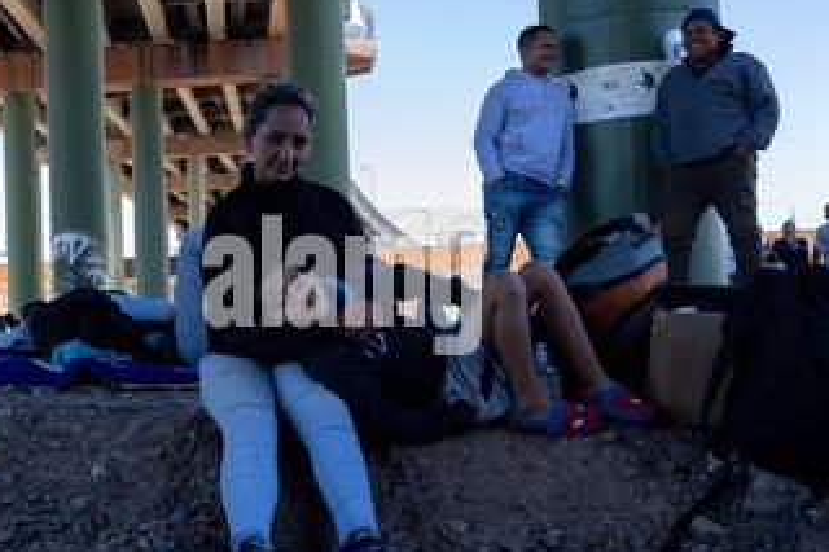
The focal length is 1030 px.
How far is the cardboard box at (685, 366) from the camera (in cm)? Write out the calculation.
Edge pixels: (690, 309), (675, 420)
True size ≈ 36.9 cm
Size in pixels = √((690 - 675)² + (420 - 309)²) = 112 px
Distance = focal length · true size / size in pixels = 1030 · 36.9 / 112 = 339.3 cm
